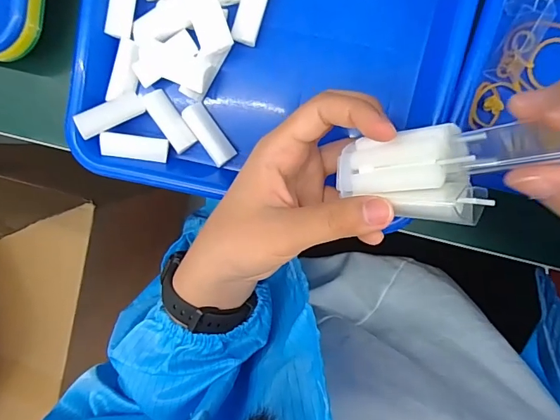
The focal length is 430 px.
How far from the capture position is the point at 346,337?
320mm

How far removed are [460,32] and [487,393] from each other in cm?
22.5

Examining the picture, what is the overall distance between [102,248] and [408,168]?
47.1 cm

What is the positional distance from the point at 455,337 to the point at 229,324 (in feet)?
0.556

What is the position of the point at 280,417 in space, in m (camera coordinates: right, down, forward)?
(0.000, 0.109, 0.228)

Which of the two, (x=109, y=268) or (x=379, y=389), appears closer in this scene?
(x=379, y=389)

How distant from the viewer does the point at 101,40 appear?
0.946ft

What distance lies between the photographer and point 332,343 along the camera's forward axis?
30.3 cm

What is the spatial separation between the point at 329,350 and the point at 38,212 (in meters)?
0.349

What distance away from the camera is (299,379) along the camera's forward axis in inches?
9.83

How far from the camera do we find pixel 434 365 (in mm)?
303

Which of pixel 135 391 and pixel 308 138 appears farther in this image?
pixel 135 391

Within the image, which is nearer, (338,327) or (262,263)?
(262,263)

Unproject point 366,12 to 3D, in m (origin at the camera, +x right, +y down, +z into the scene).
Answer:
(0.058, -0.135, 0.299)

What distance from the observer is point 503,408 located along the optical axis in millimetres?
260

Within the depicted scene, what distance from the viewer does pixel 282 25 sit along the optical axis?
301 millimetres

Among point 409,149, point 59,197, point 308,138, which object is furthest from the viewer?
point 59,197

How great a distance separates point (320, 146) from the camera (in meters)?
0.260

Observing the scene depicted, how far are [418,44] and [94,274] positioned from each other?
1.551ft

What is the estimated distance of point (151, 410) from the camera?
287mm

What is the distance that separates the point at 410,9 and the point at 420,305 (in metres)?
0.225

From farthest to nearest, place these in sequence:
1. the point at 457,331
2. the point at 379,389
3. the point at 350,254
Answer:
the point at 350,254 > the point at 457,331 > the point at 379,389

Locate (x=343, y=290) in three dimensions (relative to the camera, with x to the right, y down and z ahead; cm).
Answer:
(5.5, 7.1, 38.7)
